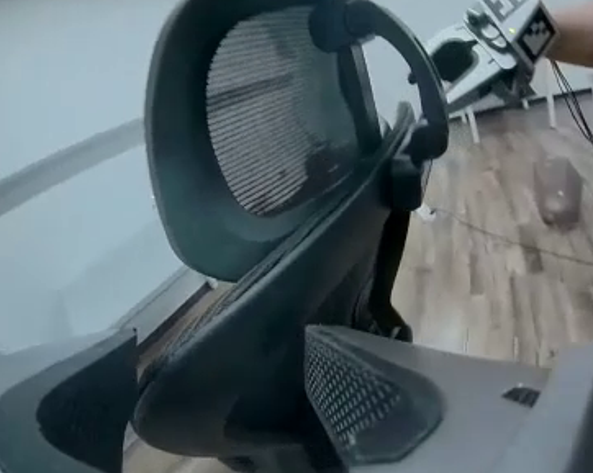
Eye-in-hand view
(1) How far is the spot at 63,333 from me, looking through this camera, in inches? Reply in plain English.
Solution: Measured from the camera, the spot at 63,333 is 40.6 in away.
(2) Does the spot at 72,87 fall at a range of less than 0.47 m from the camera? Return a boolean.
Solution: false
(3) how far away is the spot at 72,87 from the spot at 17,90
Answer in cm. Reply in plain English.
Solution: In the real scene, the spot at 17,90 and the spot at 72,87 are separated by 34.9 cm, point to point.
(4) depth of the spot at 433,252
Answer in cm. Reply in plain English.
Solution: Looking through the camera, the spot at 433,252 is about 145.1 cm away.
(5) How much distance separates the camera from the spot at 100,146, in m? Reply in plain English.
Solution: The depth of the spot at 100,146 is 1.199 m.
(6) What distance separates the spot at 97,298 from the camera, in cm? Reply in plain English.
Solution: From the lens, the spot at 97,298 is about 122.4 cm away.
